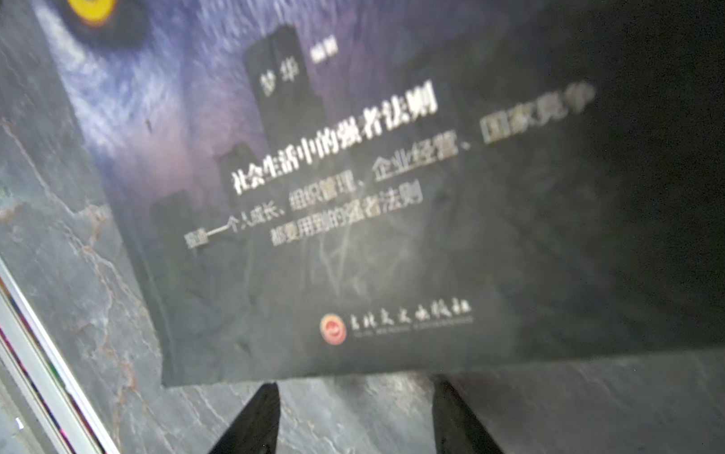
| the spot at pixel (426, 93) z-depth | 6.4 cm |
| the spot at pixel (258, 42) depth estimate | 7.3 cm |
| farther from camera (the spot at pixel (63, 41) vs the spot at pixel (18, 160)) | the spot at pixel (18, 160) |
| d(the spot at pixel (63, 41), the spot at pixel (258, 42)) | 7.8 cm |
